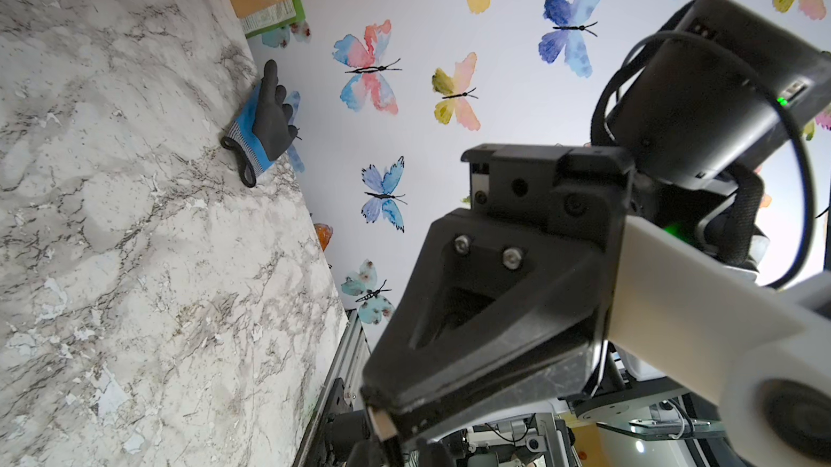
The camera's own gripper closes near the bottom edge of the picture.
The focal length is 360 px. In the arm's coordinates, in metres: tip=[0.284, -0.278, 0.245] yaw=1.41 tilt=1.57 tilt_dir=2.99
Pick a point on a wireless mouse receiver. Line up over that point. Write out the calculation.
Wireless mouse receiver: at (378, 424)
Going straight down, the gripper lands at: (398, 459)
Offset right in the image ≈ -0.017 m
Offset up in the image ≈ -0.005 m (as if seen from straight overhead; perspective puts the point's pixel above the landing spot)
Image right, in the arm's axes = (cos(yaw), sin(yaw)) = (cos(1.41), sin(1.41)) = (0.160, 0.987)
Image up, in the arm's axes = (-sin(yaw), cos(yaw)) = (-0.987, 0.160)
Move = offset right × image right + offset up × image up = -0.017 × (0.160, 0.987) + (-0.005) × (-0.987, 0.160) = (0.002, -0.018) m
Goal = tip + move = (0.284, -0.278) + (0.002, -0.018) = (0.286, -0.296) m
Length of the move = √(0.002² + (-0.018)²) = 0.018 m
Lined up before moving (within 0.02 m)? 0.018 < 0.02, so yes
